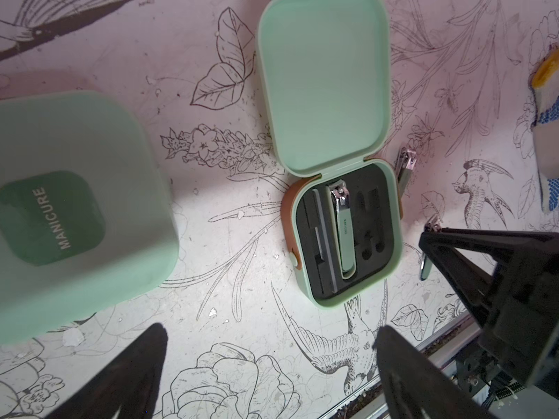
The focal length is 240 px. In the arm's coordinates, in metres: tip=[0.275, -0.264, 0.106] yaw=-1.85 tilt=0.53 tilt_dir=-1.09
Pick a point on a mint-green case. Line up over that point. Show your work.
Mint-green case: at (64, 237)
Spot straight below the gripper: (225, 262)
Gap right in the picture ≈ -0.087 m
Gap up in the picture ≈ 0.032 m
Picture right, in the arm's axes = (cos(yaw), sin(yaw)) = (cos(-1.85), sin(-1.85)) = (-0.276, -0.961)
Picture up, in the arm's axes = (-sin(yaw), cos(yaw)) = (0.961, -0.276)
Move = gap right × picture right + gap up × picture up = -0.087 × (-0.276, -0.961) + 0.032 × (0.961, -0.276) = (0.055, 0.075) m
Target = tip + move = (0.275, -0.264) + (0.055, 0.075) = (0.330, -0.189) m
Distance to move = √(0.055² + 0.075²) = 0.093 m
Lined up before the move (within 0.02 m)? 0.093 ≥ 0.02, so no
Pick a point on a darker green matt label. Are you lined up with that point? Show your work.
Darker green matt label: at (45, 211)
Spot straight below the gripper: (225, 262)
Gap right in the picture ≈ -0.093 m
Gap up in the picture ≈ 0.046 m
Picture right, in the arm's axes = (cos(yaw), sin(yaw)) = (cos(-1.85), sin(-1.85)) = (-0.276, -0.961)
Picture up, in the arm's axes = (-sin(yaw), cos(yaw)) = (0.961, -0.276)
Move = gap right × picture right + gap up × picture up = -0.093 × (-0.276, -0.961) + 0.046 × (0.961, -0.276) = (0.070, 0.077) m
Target = tip + move = (0.275, -0.264) + (0.070, 0.077) = (0.345, -0.187) m
Distance to move = √(0.070² + 0.077²) = 0.104 m
Lined up (within 0.02 m)? 0.104 ≥ 0.02, so no
